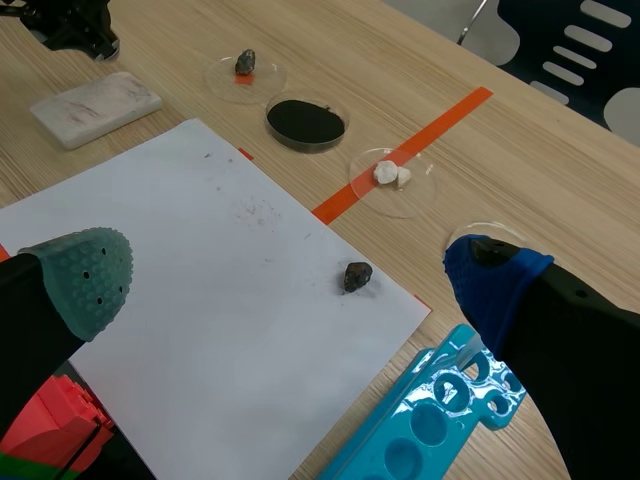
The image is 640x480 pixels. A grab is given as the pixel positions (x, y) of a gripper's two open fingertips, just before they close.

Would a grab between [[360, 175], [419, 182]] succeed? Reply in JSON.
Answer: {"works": true}

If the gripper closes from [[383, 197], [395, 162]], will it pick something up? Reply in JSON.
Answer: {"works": true}

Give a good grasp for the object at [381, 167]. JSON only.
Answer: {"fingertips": [[359, 180], [417, 174]]}

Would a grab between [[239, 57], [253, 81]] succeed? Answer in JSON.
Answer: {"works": true}

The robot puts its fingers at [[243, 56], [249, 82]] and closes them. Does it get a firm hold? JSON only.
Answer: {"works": true}

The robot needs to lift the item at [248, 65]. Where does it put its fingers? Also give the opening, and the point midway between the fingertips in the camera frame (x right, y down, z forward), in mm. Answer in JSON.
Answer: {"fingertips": [[219, 78], [273, 62]], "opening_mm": 70, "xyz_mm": [-90, -191, 442]}

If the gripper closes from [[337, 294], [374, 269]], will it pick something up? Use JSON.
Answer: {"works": true}

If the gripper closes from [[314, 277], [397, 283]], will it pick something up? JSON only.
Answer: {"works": true}

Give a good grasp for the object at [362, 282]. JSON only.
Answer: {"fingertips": [[331, 269], [379, 291]]}

